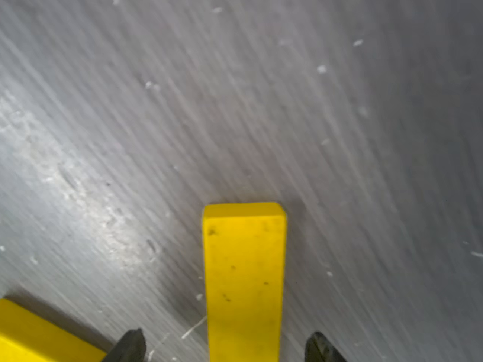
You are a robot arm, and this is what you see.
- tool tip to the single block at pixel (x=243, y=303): 1.5 cm
